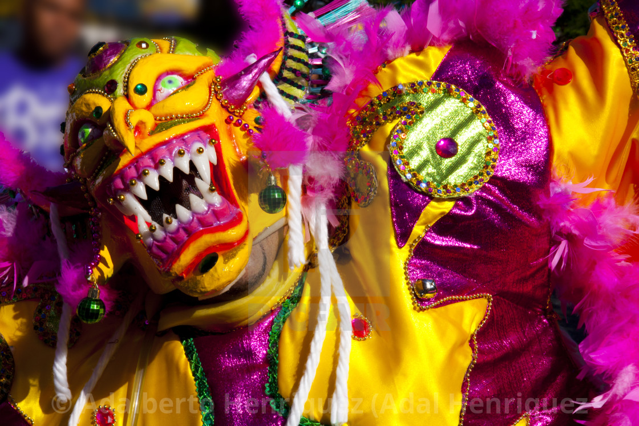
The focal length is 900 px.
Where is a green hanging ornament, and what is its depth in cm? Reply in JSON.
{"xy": [272, 197], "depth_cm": 108.0}
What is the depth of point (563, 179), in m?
1.17
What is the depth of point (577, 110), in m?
1.17
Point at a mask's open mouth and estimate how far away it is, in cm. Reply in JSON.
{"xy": [176, 194], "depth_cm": 108.6}
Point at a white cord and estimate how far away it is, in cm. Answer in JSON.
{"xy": [292, 178], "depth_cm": 113.7}
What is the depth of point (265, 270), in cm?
120.4
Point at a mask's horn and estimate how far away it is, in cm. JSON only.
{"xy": [246, 80], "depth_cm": 112.2}
